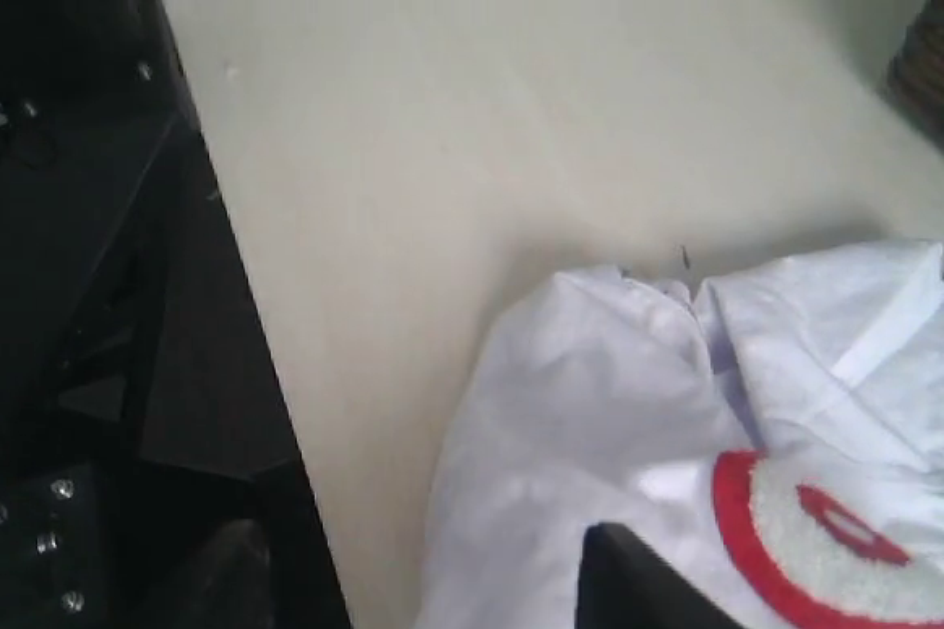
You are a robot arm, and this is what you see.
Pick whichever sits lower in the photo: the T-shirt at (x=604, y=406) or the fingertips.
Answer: the fingertips
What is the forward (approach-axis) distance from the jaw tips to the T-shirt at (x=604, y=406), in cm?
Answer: 19.9 cm
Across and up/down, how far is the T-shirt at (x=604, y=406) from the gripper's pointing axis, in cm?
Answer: 7.7 cm right; 6.1 cm down
